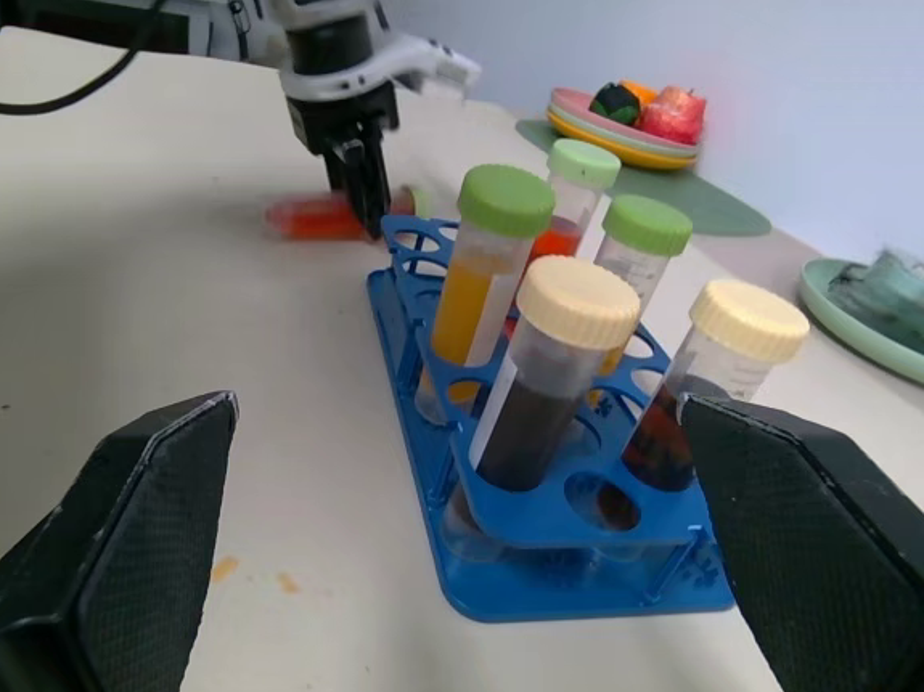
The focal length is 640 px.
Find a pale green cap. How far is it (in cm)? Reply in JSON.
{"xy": [646, 225], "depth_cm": 24.5}
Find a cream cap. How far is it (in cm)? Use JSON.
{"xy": [572, 301], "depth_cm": 17.1}
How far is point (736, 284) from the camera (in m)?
0.208
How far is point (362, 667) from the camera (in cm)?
19.7
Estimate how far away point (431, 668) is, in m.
0.202
